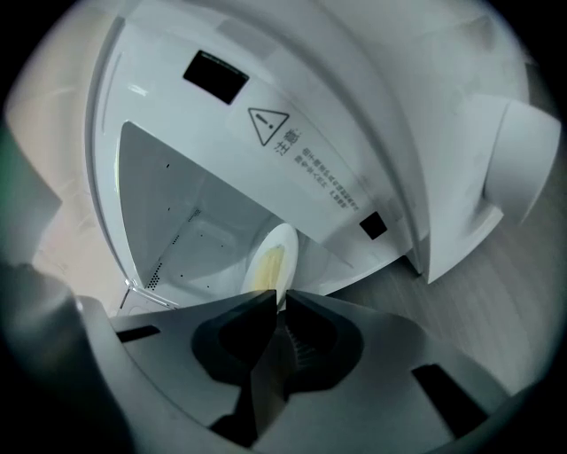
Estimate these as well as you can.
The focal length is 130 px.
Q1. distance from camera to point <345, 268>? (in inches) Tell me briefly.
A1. 4.5 inches.

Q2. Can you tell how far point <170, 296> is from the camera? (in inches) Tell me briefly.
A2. The camera is 7.7 inches from point <170, 296>.

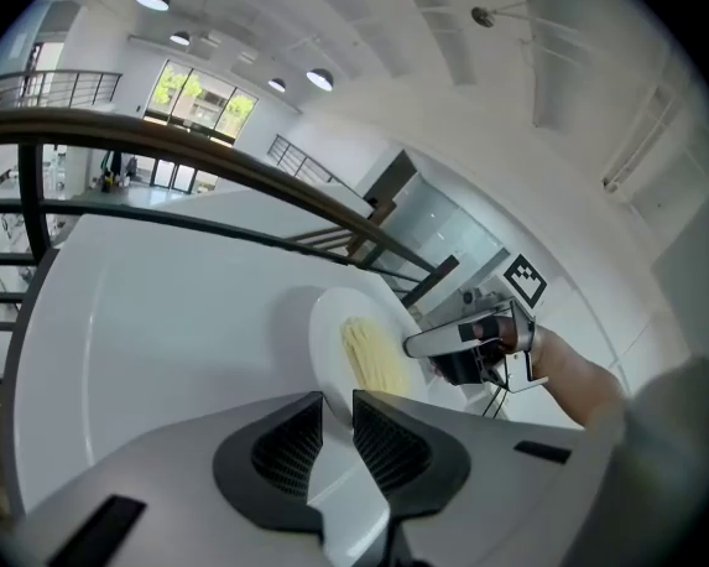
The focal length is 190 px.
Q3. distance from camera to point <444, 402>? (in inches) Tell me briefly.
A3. 8.9 inches.

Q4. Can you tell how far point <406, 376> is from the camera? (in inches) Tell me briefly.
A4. The camera is 7.4 inches from point <406, 376>.

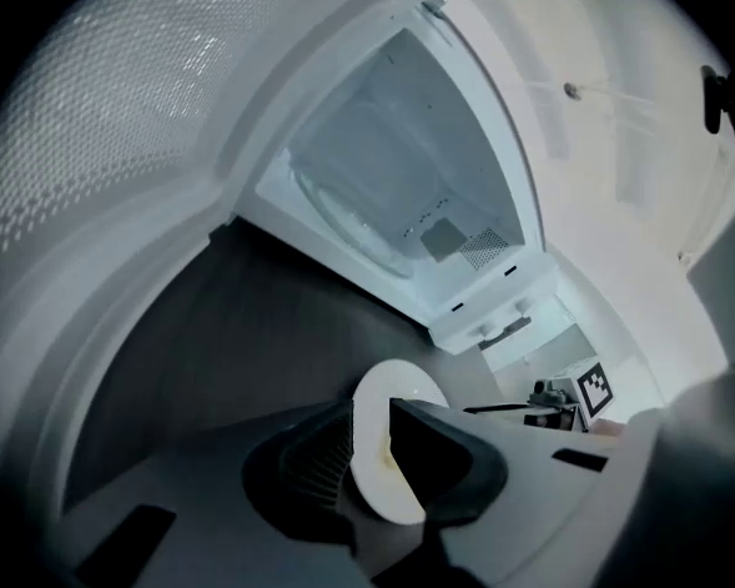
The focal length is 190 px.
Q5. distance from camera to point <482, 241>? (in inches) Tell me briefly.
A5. 10.6 inches.

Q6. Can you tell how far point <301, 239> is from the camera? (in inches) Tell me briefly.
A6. The camera is 6.9 inches from point <301, 239>.

